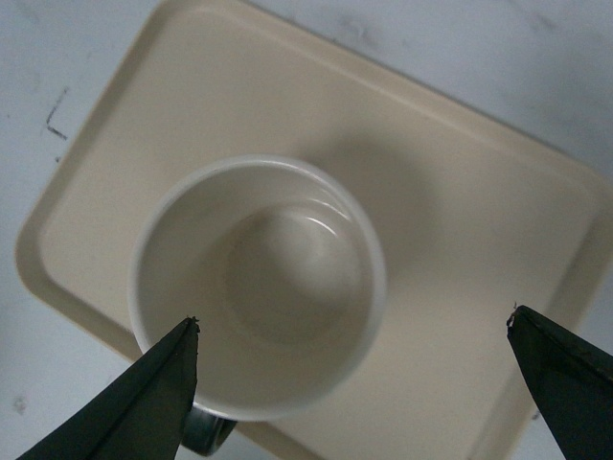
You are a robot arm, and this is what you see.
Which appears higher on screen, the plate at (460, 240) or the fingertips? the plate at (460, 240)
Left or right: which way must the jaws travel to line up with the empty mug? left
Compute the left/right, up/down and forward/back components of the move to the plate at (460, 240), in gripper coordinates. right by 3.0 in, down by 1.4 in and forward by 4.0 in
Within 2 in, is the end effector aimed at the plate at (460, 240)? no
